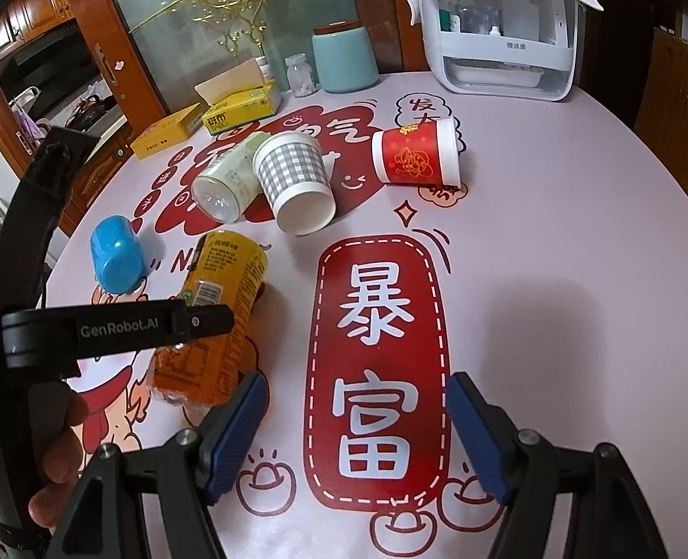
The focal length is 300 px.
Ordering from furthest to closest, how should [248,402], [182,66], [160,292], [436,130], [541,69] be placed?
1. [182,66]
2. [541,69]
3. [160,292]
4. [436,130]
5. [248,402]

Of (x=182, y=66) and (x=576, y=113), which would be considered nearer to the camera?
(x=576, y=113)

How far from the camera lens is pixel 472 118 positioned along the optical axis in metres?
0.352

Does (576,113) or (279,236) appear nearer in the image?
(279,236)

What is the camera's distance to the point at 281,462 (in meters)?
0.166

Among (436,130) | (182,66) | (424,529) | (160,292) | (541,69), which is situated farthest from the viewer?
(182,66)

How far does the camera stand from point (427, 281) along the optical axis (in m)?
0.221

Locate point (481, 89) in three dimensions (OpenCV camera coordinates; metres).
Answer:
(0.223, -0.320, 0.389)

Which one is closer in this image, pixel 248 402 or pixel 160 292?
pixel 248 402

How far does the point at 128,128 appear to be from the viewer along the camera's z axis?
1.230 meters

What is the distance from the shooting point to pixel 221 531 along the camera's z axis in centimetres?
14.0

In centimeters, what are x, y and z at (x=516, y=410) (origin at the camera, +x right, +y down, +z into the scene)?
(10.8, 8.1, 15.3)

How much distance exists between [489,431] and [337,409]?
122 millimetres

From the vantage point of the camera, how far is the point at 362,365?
194 millimetres

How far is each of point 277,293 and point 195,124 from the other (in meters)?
0.538

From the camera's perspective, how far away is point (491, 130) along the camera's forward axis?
32.8 cm

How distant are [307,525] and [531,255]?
25.9cm

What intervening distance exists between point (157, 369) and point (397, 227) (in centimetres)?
21.5

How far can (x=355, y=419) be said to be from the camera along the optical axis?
174 millimetres

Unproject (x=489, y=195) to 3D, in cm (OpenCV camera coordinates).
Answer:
(13.9, -8.2, 26.0)

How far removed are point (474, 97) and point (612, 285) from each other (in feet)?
1.225

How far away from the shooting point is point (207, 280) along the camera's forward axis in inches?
7.43

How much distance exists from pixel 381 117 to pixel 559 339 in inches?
14.31
